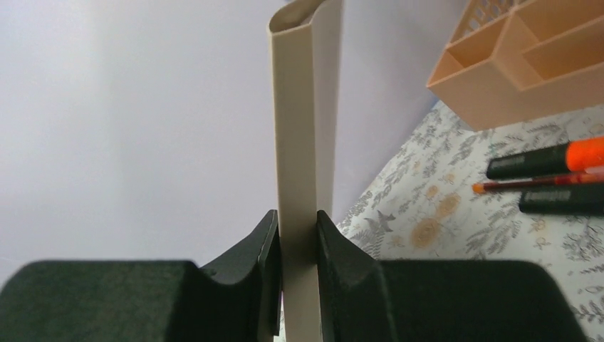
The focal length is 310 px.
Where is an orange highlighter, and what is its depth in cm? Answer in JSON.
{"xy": [578, 156], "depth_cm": 23.6}
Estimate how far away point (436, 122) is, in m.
0.458
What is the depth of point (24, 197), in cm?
45.0
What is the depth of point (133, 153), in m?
0.456
